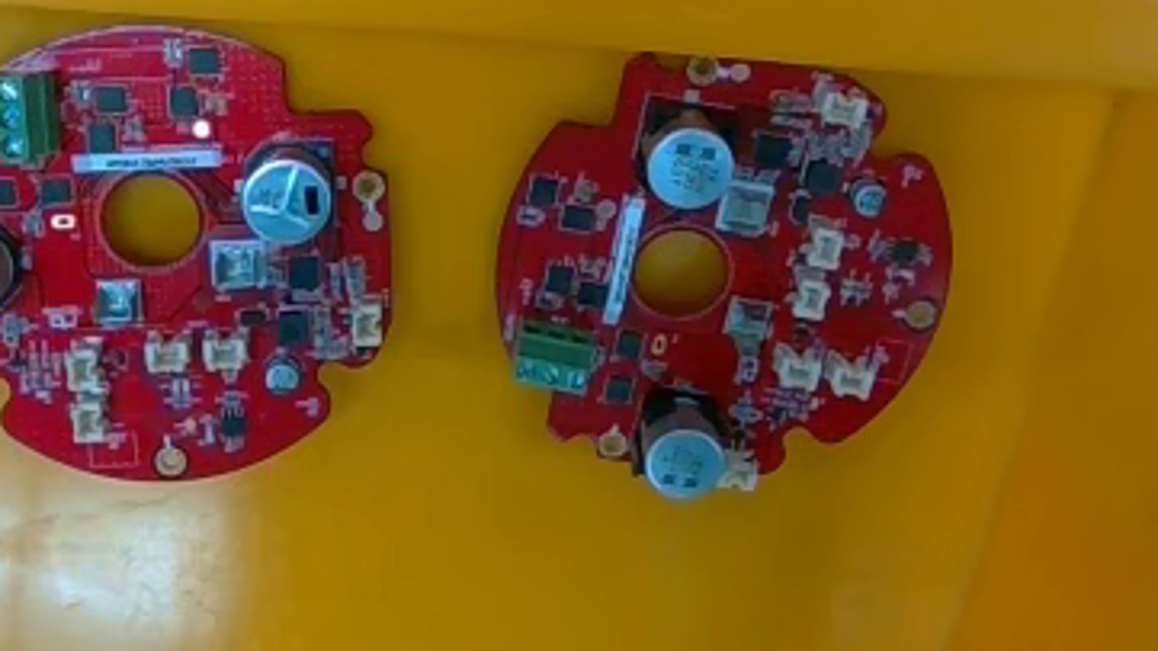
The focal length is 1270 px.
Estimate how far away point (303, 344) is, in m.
0.251
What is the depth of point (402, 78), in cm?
24.5
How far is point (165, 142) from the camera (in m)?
0.241
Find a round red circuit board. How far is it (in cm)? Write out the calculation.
Pixel: (832, 274)
Edge pixels: (498, 266), (943, 291)
Apparent span = sqrt((943 - 498)^2 + (291 - 266)^2) = 446 px
Physical span: about 9.0 cm
Distance = focal length * physical span / apparent span = 1270 * 9.0 / 446 = 25.6 cm
